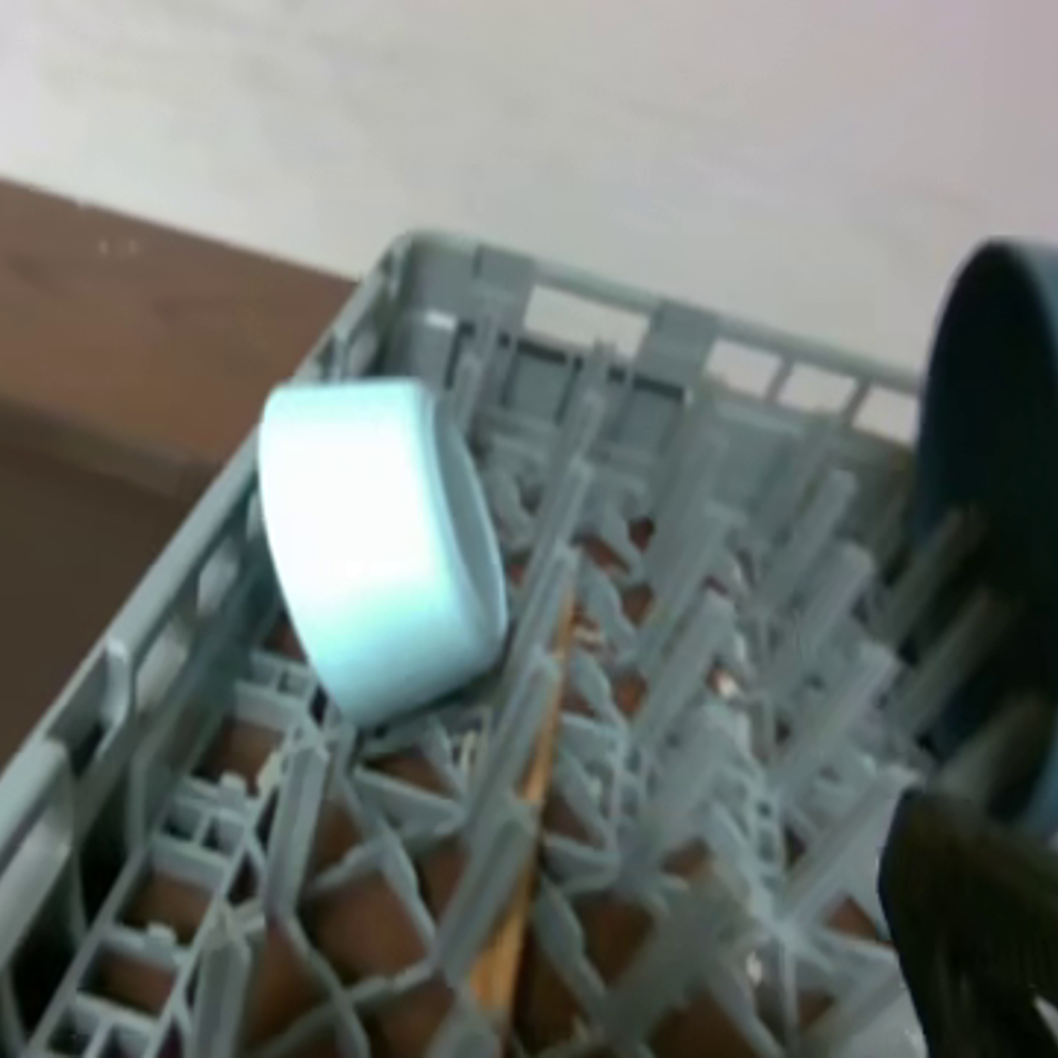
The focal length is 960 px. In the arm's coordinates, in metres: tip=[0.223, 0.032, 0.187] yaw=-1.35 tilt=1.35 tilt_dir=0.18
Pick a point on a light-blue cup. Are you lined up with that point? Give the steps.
Light-blue cup: pixel (383, 545)
Spot straight below the gripper: below the picture
Gap right in the picture: about 0.011 m
Gap up in the picture: about 0.157 m
Picture right, in the arm's axes = (cos(yaw), sin(yaw)) = (cos(-1.35), sin(-1.35)) = (0.219, -0.976)
Picture up, in the arm's axes = (-sin(yaw), cos(yaw)) = (0.976, 0.219)
Move = gap right * picture right + gap up * picture up = 0.011 * (0.219, -0.976) + 0.157 * (0.976, 0.219) = (0.156, 0.024) m
New position = tip + move = (0.223, 0.032) + (0.156, 0.024) = (0.379, 0.056) m
Distance to move = sqrt(0.156^2 + 0.024^2) = 0.158 m
Lined up (within 0.02 m)? 0.158 >= 0.02, so no
